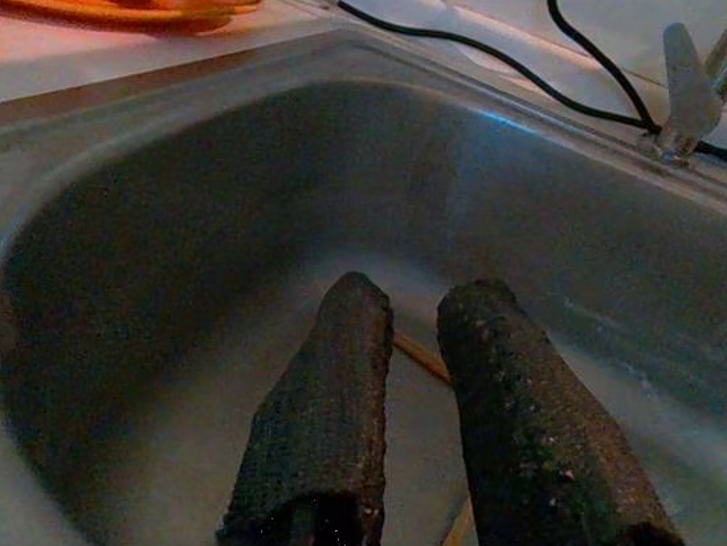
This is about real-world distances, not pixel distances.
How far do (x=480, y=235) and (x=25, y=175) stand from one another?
0.315 m

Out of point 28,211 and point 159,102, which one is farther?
point 159,102

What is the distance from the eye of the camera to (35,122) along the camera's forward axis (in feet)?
0.621

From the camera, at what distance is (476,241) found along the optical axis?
1.367 feet

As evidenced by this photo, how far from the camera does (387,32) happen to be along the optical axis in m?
0.450

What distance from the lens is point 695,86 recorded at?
331 millimetres

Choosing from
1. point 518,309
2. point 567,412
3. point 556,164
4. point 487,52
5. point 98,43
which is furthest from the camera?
point 487,52

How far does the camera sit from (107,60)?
0.846ft

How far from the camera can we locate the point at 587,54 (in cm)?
41.4

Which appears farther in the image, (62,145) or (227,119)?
(227,119)

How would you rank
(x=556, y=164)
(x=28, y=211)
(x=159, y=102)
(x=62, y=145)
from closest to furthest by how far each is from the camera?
(x=28, y=211) → (x=62, y=145) → (x=159, y=102) → (x=556, y=164)

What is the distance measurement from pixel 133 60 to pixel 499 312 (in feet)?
0.832

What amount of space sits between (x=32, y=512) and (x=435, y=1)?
456 mm

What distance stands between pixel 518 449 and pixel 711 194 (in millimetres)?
376

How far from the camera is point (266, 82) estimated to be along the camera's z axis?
29.4 cm

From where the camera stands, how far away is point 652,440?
1.335ft

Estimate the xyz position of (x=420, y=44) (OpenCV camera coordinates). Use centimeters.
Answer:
(4.9, -19.4, 44.6)

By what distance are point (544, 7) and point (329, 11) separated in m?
0.179

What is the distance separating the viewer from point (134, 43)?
0.925 ft

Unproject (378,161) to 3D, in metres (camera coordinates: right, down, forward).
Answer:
(0.011, -0.080, 0.379)

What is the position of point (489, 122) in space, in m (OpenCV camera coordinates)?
(0.090, -0.108, 0.377)

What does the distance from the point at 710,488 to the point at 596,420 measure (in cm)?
42.1

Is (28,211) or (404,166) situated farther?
(404,166)
